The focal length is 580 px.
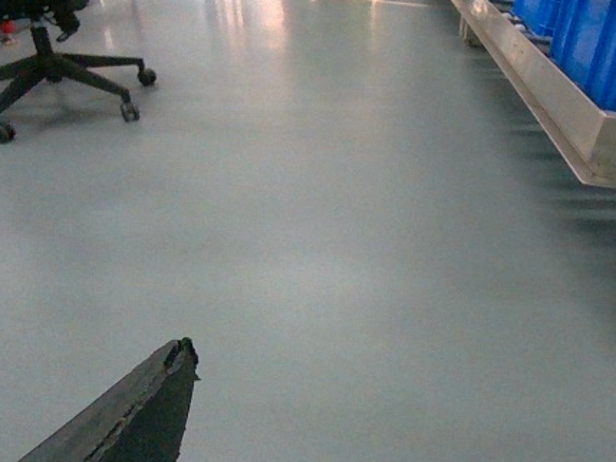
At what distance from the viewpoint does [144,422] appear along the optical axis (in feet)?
0.287

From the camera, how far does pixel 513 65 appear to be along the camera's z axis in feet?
3.788

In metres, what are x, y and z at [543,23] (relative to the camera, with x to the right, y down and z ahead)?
(0.509, -0.451, 1.186)

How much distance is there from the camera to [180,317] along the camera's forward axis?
1.022 metres

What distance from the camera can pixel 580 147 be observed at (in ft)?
2.625

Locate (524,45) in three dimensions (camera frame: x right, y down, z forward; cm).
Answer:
(42.6, -36.7, 108.3)

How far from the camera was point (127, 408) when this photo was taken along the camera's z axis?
8.5 centimetres

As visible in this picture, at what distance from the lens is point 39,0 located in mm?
1681

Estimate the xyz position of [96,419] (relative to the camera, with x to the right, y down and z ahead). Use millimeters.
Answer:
(-29, 26, 83)

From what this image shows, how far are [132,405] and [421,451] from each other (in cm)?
72.9

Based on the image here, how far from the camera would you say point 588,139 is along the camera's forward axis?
2.559 ft

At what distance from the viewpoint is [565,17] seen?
0.975 meters

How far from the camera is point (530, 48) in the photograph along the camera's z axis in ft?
3.442
